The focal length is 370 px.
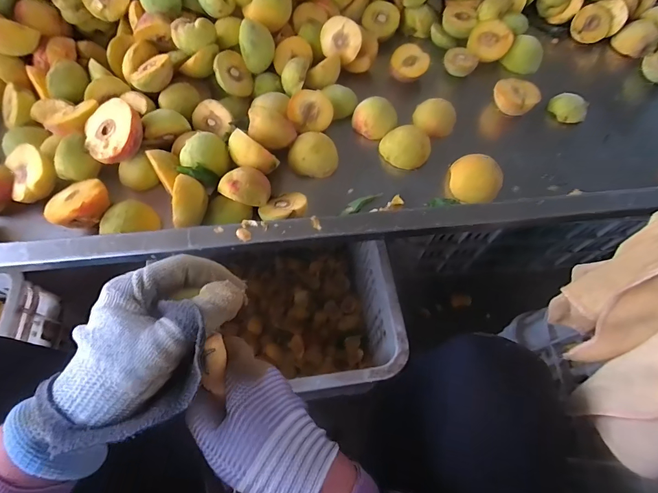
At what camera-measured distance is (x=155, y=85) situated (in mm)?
479

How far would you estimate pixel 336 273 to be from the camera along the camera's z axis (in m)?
0.820

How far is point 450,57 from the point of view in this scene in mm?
570

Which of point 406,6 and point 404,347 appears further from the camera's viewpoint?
point 406,6

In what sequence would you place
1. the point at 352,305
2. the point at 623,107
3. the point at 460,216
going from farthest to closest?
the point at 352,305, the point at 623,107, the point at 460,216

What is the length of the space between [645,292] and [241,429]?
314 millimetres

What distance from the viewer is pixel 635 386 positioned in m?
0.281

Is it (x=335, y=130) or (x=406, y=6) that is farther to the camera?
(x=406, y=6)

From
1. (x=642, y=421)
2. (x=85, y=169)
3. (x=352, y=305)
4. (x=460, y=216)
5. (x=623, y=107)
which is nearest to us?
(x=642, y=421)

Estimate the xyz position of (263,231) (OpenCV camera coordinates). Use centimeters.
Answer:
(-7.0, -1.6, 39.2)

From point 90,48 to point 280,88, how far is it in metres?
0.279

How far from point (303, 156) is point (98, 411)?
0.344 meters

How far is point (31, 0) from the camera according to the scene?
517mm

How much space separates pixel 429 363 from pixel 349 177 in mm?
252

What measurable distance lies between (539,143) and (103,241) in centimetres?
57.1

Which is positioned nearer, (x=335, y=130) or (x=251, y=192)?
(x=251, y=192)

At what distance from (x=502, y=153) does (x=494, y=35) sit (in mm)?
202

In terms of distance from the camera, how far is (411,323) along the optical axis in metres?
0.742

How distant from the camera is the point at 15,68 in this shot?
0.512 metres

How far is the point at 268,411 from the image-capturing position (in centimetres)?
25.4

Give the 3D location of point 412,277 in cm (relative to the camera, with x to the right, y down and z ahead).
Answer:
(17.2, 6.5, 75.7)

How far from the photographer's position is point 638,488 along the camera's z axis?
0.336 metres

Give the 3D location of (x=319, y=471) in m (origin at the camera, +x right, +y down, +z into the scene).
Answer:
(-0.006, 0.149, 0.244)
